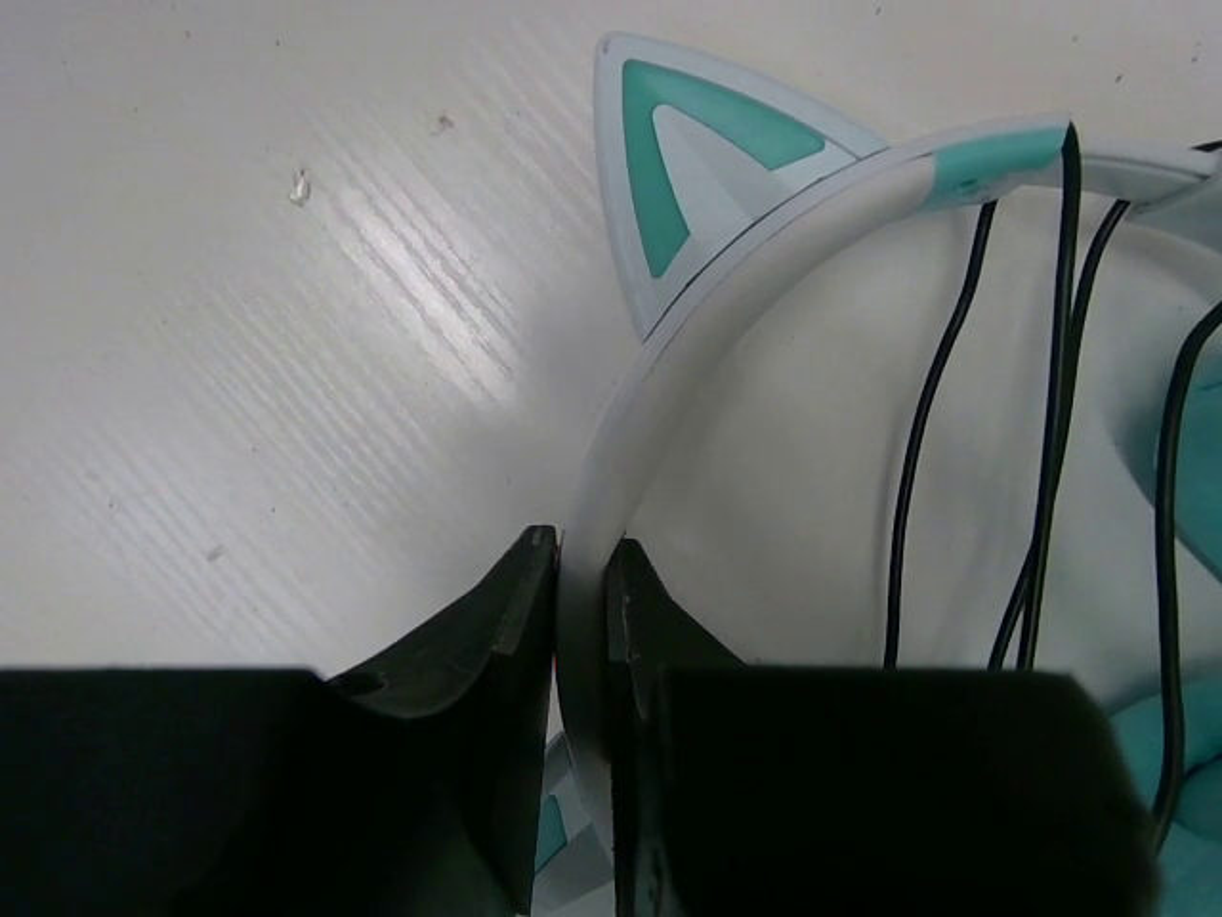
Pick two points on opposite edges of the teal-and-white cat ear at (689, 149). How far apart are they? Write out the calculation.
Physical span ≈ 4.1 cm
Edges: (602, 40), (749, 224)
Span in the image = √((749 - 602)² + (224 - 40)²) = 236 px
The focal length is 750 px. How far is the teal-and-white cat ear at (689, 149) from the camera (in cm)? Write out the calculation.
Depth = focal length · physical span / span in the image = 750 · 4.1 / 236 = 13.0 cm
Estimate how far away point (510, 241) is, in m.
0.161
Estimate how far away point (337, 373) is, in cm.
16.3
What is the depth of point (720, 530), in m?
0.173
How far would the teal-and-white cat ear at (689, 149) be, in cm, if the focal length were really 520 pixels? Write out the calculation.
Depth = focal length · physical span / span in the image = 520 · 4.1 / 236 = 9.0 cm
